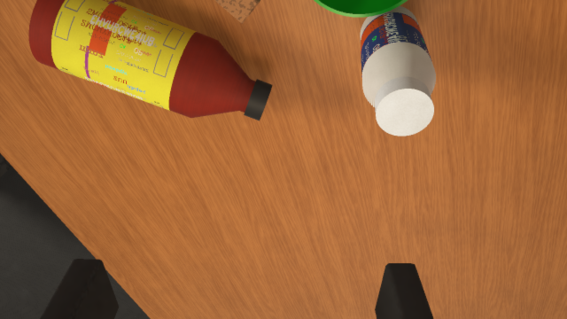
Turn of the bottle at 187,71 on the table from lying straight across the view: 20°
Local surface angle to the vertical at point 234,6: 90°
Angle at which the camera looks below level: 50°
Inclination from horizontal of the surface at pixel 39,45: 3°
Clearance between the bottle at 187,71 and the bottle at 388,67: 2.7 inches
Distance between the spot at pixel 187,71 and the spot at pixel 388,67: 5.3 inches
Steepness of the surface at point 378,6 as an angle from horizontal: 83°
